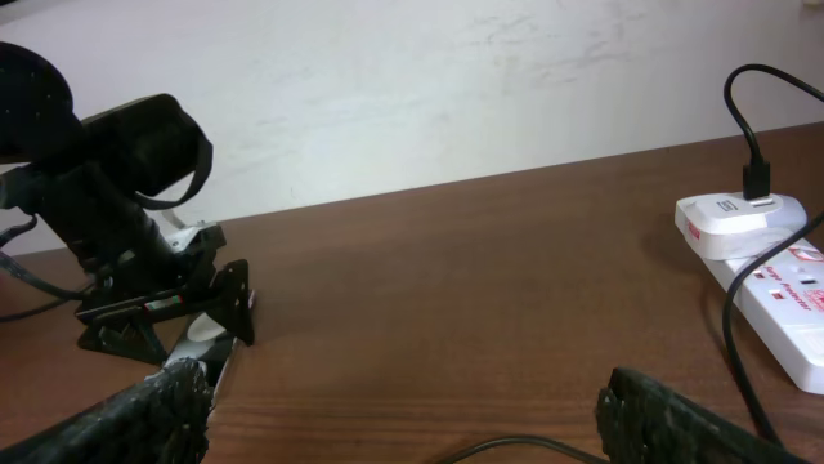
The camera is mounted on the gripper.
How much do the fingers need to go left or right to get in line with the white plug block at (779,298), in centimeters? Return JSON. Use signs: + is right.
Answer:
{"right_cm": 24.2}
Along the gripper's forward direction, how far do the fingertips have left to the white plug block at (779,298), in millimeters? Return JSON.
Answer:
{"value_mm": 159}
